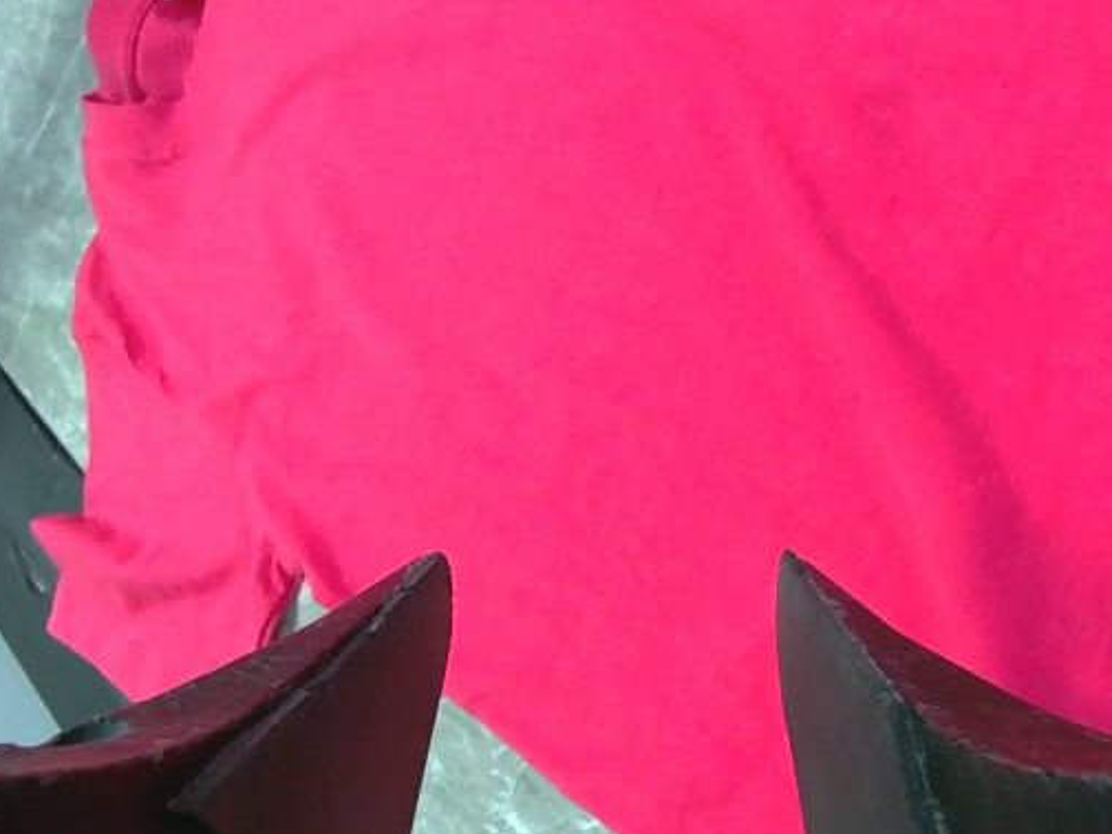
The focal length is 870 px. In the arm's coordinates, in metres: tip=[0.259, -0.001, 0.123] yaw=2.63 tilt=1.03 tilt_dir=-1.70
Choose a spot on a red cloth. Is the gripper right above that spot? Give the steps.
Red cloth: pixel (610, 276)
Going straight down, the gripper lands at: (834, 552)
Gap right in the image ≈ -0.076 m
Gap up in the image ≈ 0.089 m
Image right, in the arm's axes = (cos(yaw), sin(yaw)) = (cos(2.63), sin(2.63)) = (-0.872, 0.490)
Image up, in the arm's axes = (-sin(yaw), cos(yaw)) = (-0.490, -0.872)
Move = gap right × image right + gap up × image up = -0.076 × (-0.872, 0.490) + 0.089 × (-0.490, -0.872) = (0.023, -0.115) m
Target = tip + move = (0.259, -0.001) + (0.023, -0.115) = (0.282, -0.116) m
Distance to move = √(0.023² + (-0.115)²) = 0.117 m
Lined up (within 0.02 m)? 0.117 ≥ 0.02, so no
